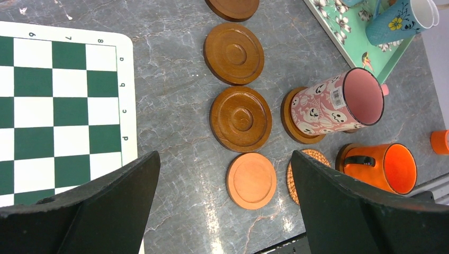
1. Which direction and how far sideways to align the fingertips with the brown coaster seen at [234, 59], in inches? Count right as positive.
0.6
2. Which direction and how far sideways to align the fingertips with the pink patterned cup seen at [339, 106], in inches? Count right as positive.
6.1
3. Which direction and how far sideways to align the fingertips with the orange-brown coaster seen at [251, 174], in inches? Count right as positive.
1.6
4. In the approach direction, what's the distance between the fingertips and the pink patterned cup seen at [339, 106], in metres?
0.143
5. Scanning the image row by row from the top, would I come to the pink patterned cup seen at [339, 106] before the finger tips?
yes
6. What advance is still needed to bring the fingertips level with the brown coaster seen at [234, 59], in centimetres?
25.6
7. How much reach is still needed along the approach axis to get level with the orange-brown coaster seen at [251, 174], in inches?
3.8
